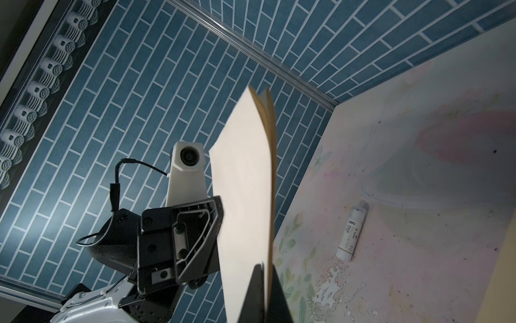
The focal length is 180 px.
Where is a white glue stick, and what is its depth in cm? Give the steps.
Location: (350, 233)
Edge pixels: (342, 259), (361, 207)
Apparent span = sqrt((361 - 342)^2 + (259 - 207)^2) = 55 px
Physical span ≈ 9.8 cm
Distance from the camera = focal length * physical span / apparent span = 180 * 9.8 / 55 = 32.1 cm
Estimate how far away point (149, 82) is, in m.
0.631
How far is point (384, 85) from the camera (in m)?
0.478
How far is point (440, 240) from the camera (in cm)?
23.1
